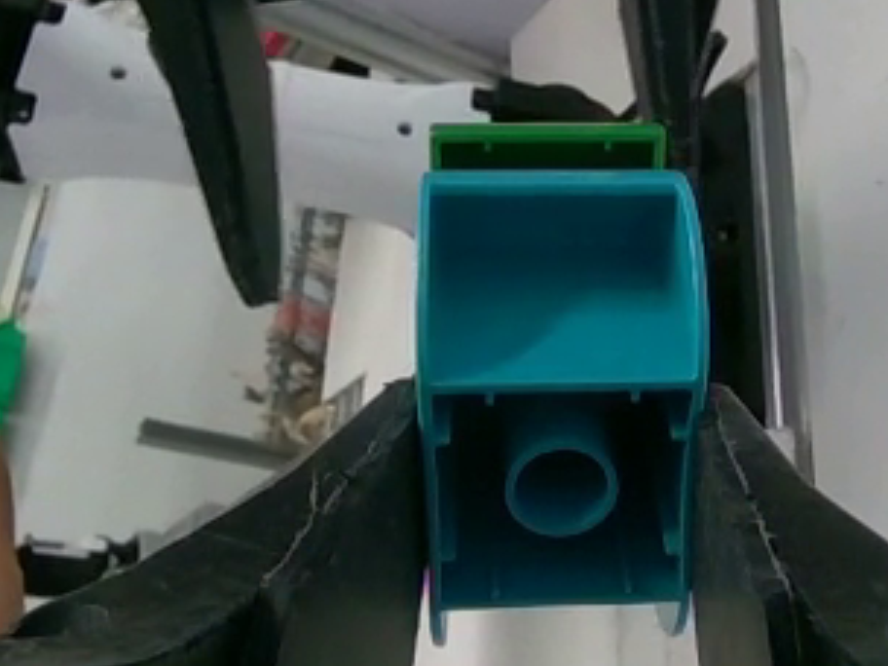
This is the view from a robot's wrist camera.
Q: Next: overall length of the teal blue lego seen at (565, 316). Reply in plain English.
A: 53 mm end to end.
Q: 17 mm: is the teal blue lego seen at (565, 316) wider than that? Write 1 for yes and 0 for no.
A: 1
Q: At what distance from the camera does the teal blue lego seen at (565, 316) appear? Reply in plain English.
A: Somewhere near 135 mm.
